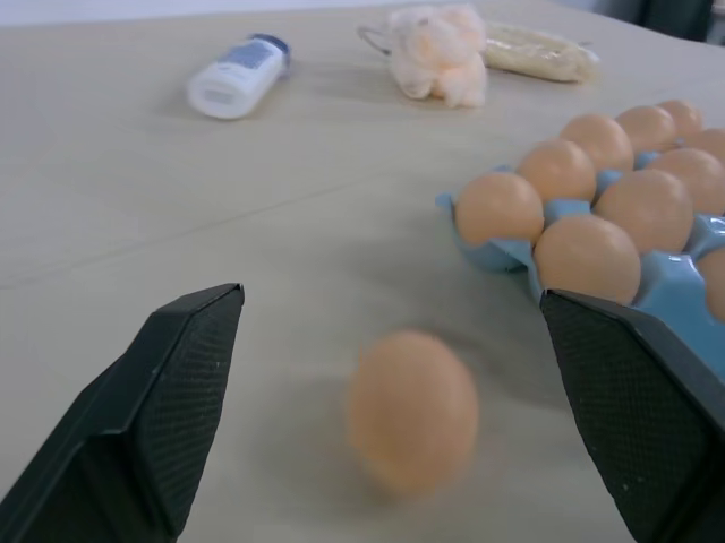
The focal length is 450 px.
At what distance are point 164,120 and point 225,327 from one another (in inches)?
11.26

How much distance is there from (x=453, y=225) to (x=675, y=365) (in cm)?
15.3

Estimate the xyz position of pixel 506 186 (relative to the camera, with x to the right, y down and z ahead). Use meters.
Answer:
(0.065, -0.038, 0.196)

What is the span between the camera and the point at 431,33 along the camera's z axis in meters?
0.364

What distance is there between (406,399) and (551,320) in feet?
0.149

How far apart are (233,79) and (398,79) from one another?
0.484 ft

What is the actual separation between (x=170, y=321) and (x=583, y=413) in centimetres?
7.6

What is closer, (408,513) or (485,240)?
(408,513)

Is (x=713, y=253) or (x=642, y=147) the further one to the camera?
(x=642, y=147)

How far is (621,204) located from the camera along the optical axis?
0.201m

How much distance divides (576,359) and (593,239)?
10.1 centimetres

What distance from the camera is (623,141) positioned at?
248 millimetres

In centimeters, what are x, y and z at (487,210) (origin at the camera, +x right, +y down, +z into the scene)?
(5.6, -2.7, 19.4)

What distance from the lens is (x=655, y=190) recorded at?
19.8 centimetres

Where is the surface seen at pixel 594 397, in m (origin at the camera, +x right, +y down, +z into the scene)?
(0.042, 0.023, 0.079)

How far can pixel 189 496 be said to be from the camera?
0.072 metres

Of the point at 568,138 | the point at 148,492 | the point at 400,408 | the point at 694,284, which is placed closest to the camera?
the point at 148,492

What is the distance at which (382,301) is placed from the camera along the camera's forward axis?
0.657ft

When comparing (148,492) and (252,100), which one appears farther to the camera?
(252,100)

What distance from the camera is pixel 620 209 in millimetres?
201

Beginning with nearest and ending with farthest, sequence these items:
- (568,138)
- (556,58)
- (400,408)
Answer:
(400,408), (568,138), (556,58)

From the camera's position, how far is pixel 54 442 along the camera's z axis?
0.186ft

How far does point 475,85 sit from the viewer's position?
394 millimetres
